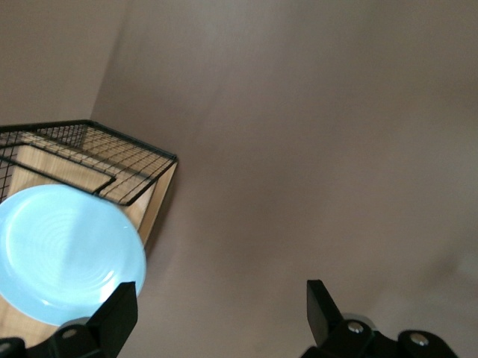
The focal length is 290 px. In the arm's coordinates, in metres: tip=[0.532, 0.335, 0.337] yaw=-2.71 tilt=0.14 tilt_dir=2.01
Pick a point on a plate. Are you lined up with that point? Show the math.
Plate: pixel (70, 246)
Where the gripper would land: (231, 163)
Gap right in the image ≈ -0.191 m
Gap up in the image ≈ -0.062 m
Image right, in the arm's axes = (cos(yaw), sin(yaw)) = (cos(-2.71), sin(-2.71)) = (-0.908, -0.418)
Image up, in the arm's axes = (-sin(yaw), cos(yaw)) = (0.418, -0.908)
Move = gap right × image right + gap up × image up = -0.191 × (-0.908, -0.418) + (-0.062) × (0.418, -0.908) = (0.148, 0.136) m
New position = tip + move = (0.532, 0.335) + (0.148, 0.136) = (0.680, 0.471) m
Distance to move = √(0.148² + 0.136²) = 0.201 m
Lined up (within 0.02 m)? 0.201 ≥ 0.02, so no
